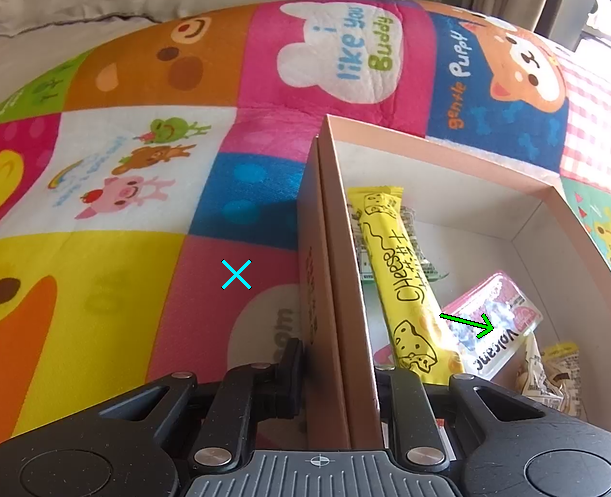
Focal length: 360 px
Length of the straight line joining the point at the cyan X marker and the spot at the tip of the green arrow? Approximately 14.1cm
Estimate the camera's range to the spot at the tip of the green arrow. Approximately 17.4cm
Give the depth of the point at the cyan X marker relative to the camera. Approximately 18.9cm
